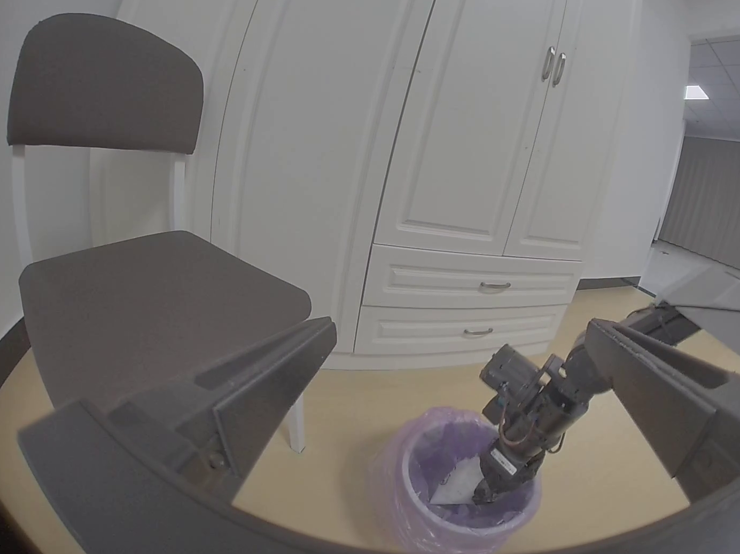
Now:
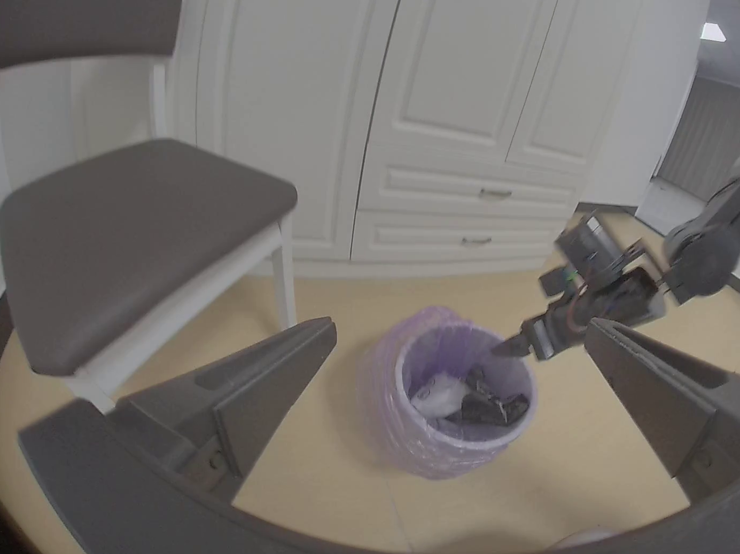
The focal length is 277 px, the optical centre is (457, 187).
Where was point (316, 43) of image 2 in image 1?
[325, 153]
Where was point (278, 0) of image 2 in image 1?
[291, 111]
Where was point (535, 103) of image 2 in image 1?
[529, 199]
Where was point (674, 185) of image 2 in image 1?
[676, 246]
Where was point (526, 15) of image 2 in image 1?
[516, 119]
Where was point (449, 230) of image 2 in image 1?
[450, 323]
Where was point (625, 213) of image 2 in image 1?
[628, 284]
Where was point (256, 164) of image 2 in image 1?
[265, 261]
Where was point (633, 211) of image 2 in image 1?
[636, 281]
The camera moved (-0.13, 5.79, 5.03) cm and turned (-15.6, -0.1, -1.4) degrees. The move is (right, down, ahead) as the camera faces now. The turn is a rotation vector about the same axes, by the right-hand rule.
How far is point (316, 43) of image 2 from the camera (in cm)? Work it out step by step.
Same point in image 1: (325, 153)
Lens distortion: too large to triangulate
Depth by eye ≈ 49.7 cm
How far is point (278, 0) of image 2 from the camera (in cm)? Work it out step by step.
Same point in image 1: (291, 111)
Lens distortion: too large to triangulate
Depth by eye ≈ 42.8 cm
